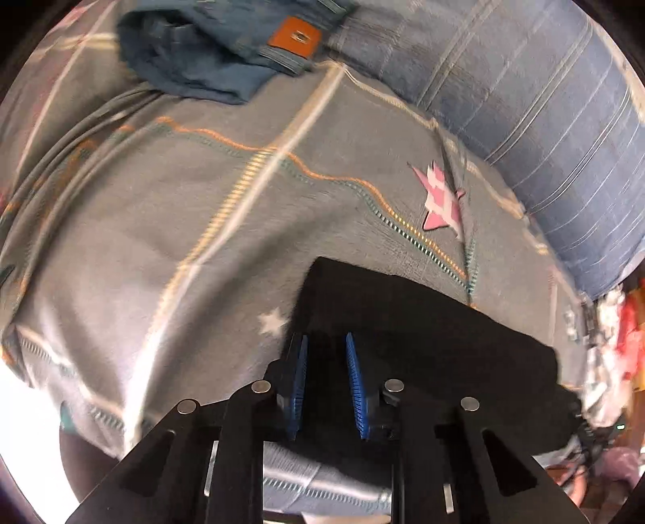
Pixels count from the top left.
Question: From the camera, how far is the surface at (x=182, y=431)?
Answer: It's roughly 5.3 centimetres from the lens.

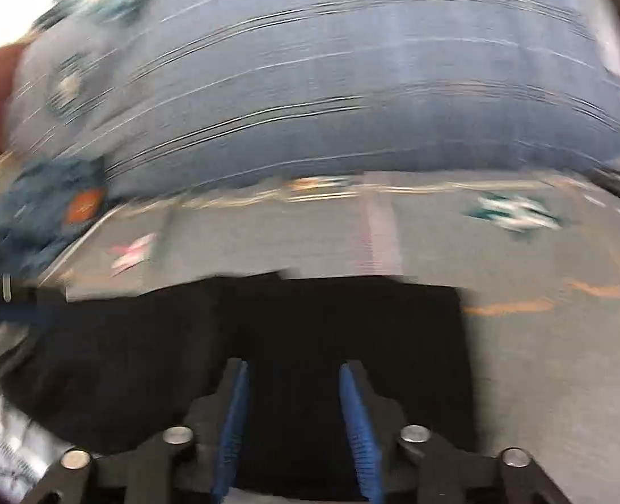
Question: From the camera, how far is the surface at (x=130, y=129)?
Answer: It's roughly 52.5 centimetres from the lens.

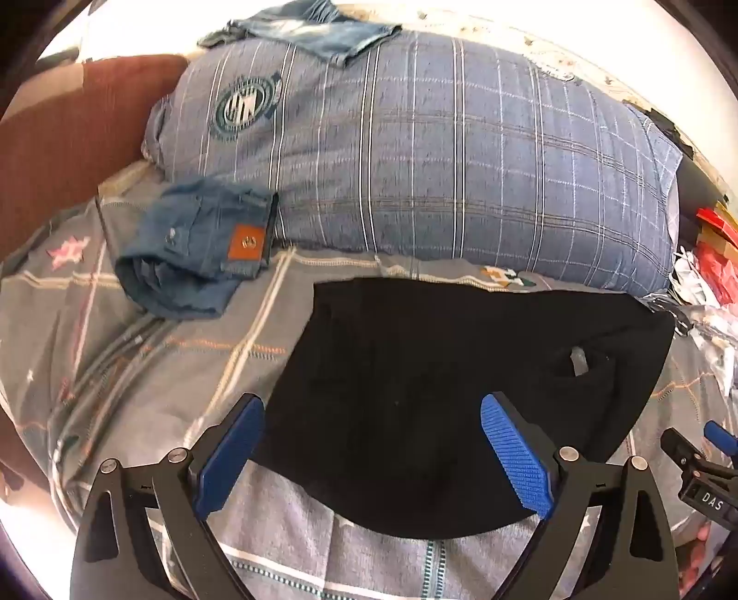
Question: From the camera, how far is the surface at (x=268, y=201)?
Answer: It's roughly 48.7 centimetres from the lens.

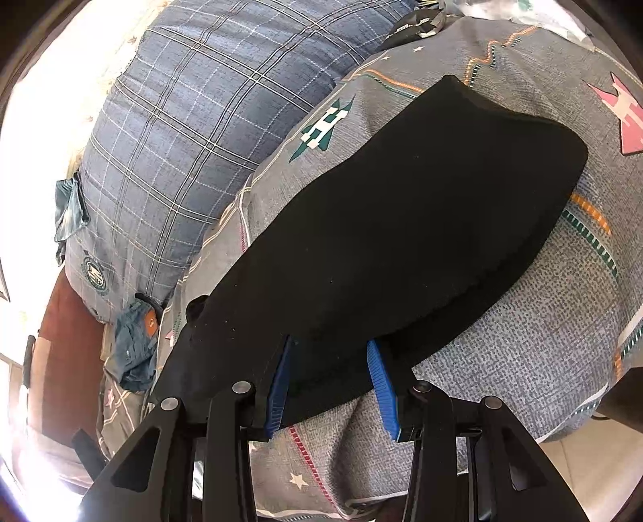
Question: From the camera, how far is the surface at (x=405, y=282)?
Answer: It's roughly 10.7 centimetres from the lens.

